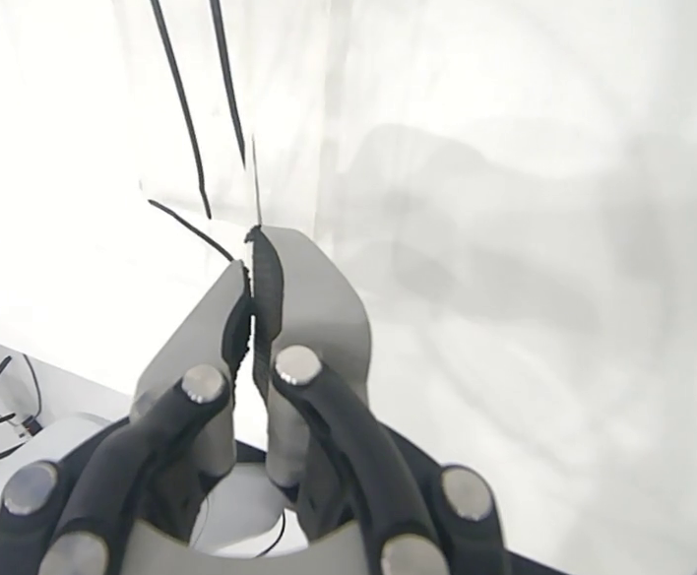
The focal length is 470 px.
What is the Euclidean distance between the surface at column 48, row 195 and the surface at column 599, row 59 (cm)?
Estimated: 24 cm.
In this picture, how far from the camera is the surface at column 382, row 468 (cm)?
Looks like 7 cm.
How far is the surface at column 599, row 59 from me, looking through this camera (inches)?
4 in, roughly.
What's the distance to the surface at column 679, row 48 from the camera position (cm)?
About 11 cm from the camera.
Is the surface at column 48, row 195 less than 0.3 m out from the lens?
yep
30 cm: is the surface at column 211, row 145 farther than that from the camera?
nope
